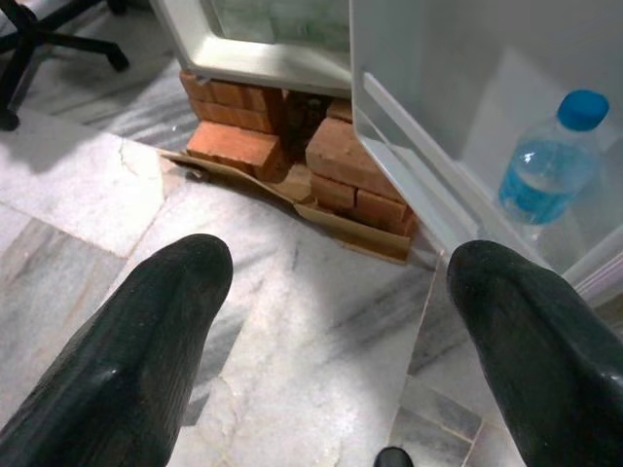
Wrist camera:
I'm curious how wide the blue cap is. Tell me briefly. To grasp the blue cap, the gripper must open about 30 mm.
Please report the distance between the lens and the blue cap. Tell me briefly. The blue cap is at a depth of 290 mm.
